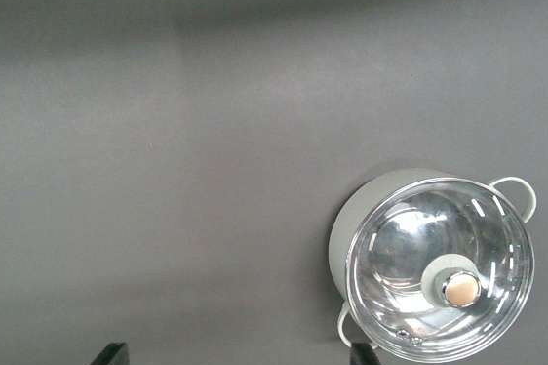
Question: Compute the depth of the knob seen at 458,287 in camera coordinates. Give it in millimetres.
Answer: 423 millimetres.

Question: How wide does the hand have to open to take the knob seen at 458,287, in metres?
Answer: 0.038 metres.

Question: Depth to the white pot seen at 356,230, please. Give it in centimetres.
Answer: 47.4 centimetres.

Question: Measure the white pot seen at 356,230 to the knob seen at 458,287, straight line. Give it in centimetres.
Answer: 13.1 centimetres.

